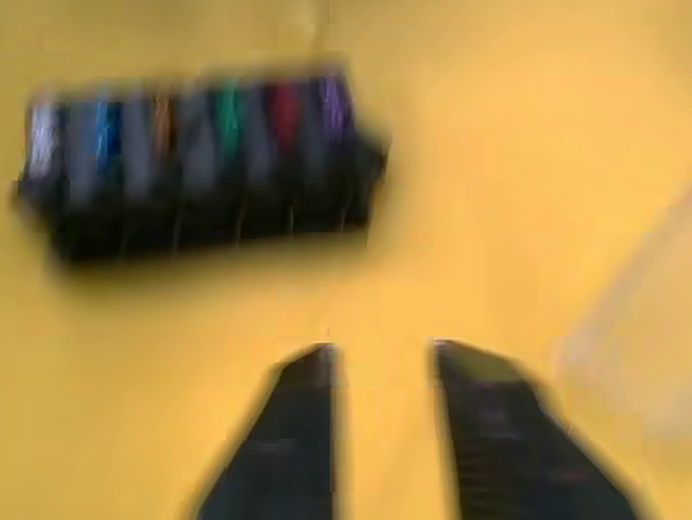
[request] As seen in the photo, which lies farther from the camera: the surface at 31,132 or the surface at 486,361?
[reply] The surface at 31,132
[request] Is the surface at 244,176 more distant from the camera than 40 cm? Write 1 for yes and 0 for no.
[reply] 0
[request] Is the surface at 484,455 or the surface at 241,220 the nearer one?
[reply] The surface at 484,455
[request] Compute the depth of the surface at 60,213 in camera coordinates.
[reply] 18.4 cm
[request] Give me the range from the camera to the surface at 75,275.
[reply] 20.2 cm
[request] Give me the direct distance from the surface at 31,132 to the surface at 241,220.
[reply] 6.7 cm
